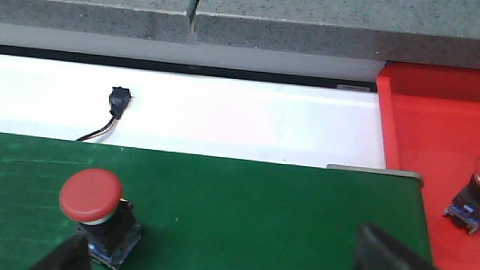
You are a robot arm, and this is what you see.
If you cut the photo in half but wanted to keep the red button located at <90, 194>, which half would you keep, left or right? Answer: left
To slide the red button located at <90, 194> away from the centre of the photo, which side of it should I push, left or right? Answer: right
